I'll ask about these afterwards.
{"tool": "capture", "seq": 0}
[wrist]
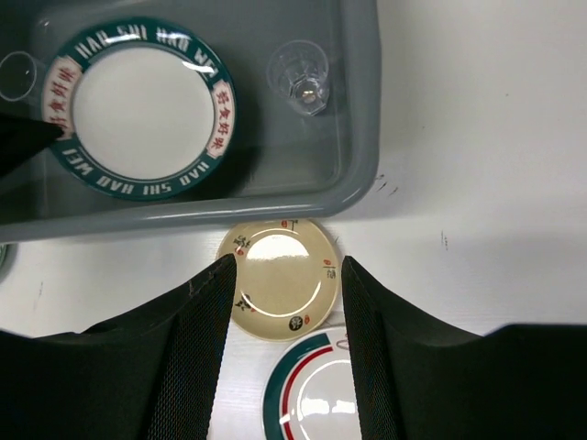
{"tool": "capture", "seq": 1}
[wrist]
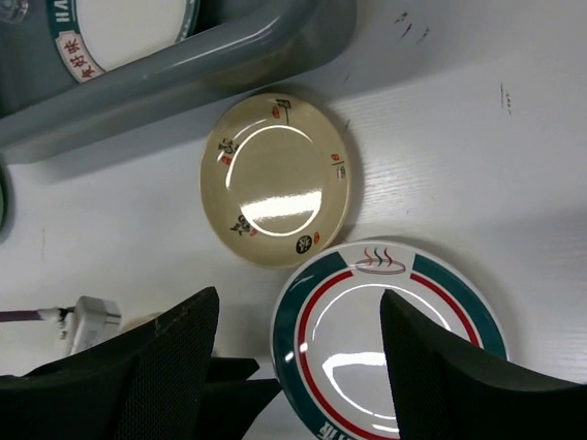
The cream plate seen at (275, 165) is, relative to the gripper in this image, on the left.
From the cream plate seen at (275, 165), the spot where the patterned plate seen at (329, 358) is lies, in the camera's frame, 1.9 inches right, 6.9 inches down and 0.4 inches forward.
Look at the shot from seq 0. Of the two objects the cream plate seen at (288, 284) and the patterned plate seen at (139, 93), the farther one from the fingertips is the patterned plate.
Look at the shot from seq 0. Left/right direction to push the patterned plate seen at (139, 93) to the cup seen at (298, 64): right.
